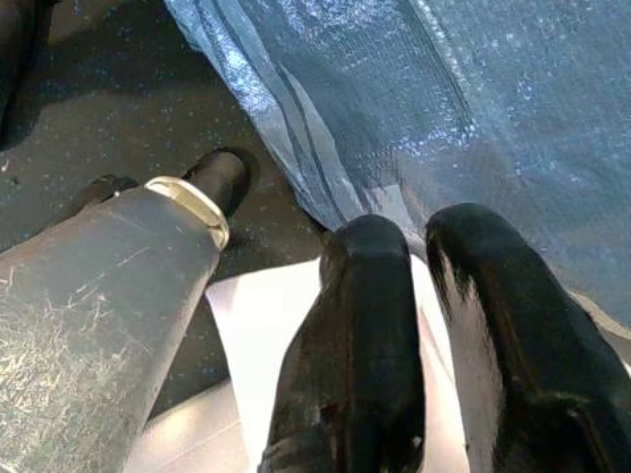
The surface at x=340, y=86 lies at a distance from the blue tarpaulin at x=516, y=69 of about 96mm.
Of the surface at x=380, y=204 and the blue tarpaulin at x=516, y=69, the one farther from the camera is the surface at x=380, y=204.
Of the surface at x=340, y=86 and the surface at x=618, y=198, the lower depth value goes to the surface at x=618, y=198.
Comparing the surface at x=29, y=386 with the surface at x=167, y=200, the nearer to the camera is the surface at x=29, y=386.
